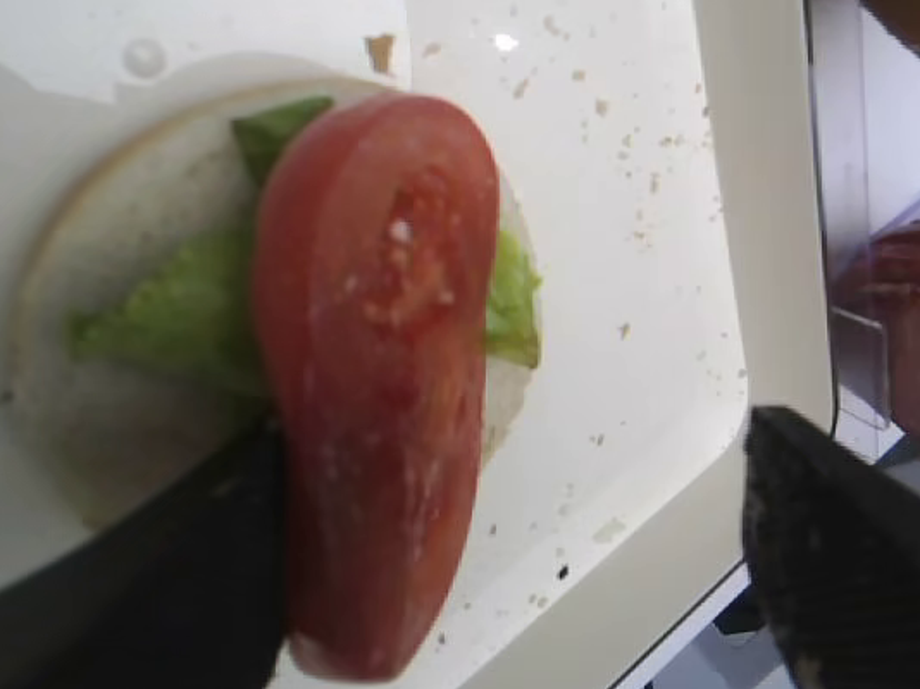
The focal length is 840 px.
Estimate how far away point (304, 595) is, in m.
0.11
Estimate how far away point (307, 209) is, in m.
0.11
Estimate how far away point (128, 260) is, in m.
0.12
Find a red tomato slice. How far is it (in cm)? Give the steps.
Position in the image: (376, 243)
Endpoints: (343, 677), (386, 96)
Size in the image = sqrt((386 - 343)^2 + (677 - 96)^2) = 583 px
Physical size ≈ 8.0 cm
Depth = focal length * physical size / size in the image = 840 * 8.0 / 583 = 11.5 cm
